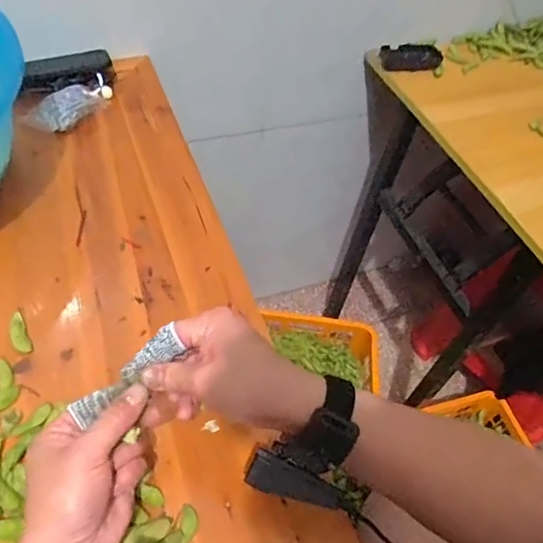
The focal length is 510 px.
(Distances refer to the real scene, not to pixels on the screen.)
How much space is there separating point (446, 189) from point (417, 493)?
74.5 centimetres

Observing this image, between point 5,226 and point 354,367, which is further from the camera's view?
point 354,367

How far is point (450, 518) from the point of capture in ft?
1.164

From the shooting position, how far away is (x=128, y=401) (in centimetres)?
35.7

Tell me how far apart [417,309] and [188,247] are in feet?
3.545

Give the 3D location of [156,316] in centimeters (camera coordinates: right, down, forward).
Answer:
(-11.6, 4.6, 52.0)

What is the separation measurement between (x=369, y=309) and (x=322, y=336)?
0.331 metres

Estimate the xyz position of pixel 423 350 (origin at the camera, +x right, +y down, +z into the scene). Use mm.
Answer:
(410, 214, 1385)

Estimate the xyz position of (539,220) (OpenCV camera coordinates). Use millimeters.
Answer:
(540, -102, 1035)

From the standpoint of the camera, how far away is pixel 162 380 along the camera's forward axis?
1.210 feet

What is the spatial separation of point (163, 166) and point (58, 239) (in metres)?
0.167

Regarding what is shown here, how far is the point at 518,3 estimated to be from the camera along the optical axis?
3.310ft

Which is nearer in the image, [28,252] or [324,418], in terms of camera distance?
[324,418]

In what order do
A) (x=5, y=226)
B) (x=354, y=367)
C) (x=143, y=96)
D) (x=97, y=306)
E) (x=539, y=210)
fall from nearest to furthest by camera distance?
1. (x=97, y=306)
2. (x=5, y=226)
3. (x=143, y=96)
4. (x=539, y=210)
5. (x=354, y=367)

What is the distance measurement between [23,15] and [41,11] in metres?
0.044

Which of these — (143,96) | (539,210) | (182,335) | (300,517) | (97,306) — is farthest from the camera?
(539,210)

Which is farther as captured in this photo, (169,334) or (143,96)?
(143,96)

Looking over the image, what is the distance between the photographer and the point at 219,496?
41.9 centimetres

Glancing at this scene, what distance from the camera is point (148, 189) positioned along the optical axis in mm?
630

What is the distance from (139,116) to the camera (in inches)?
28.45

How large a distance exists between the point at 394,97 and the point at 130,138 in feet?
1.628

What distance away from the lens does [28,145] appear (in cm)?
66.2

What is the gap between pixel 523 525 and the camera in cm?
33.4
